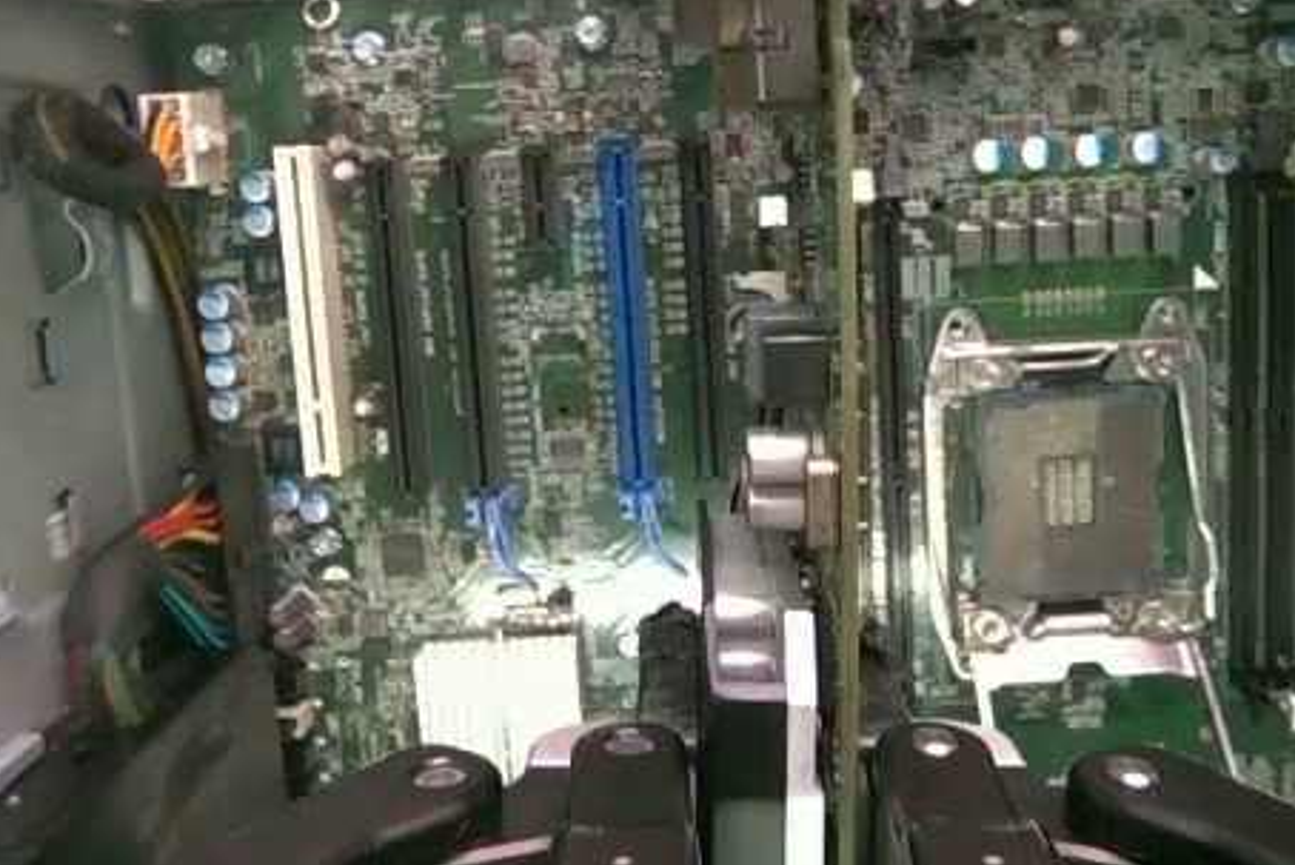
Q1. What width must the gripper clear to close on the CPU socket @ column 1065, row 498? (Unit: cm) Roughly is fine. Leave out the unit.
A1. 7

